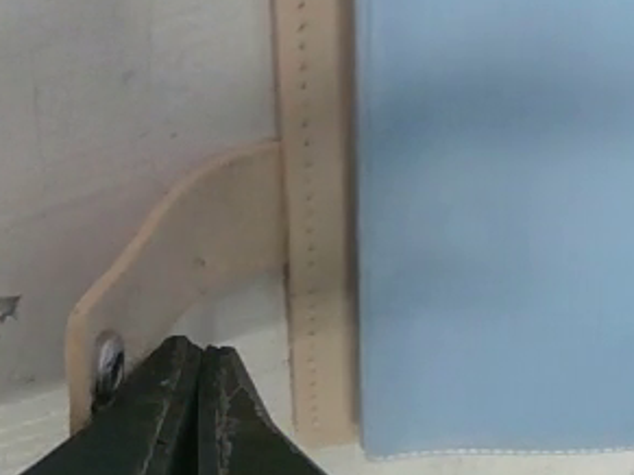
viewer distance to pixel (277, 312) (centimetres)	16
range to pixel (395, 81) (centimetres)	13
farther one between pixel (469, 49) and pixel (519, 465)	pixel (519, 465)
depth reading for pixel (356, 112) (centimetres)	14
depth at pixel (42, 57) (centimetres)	12
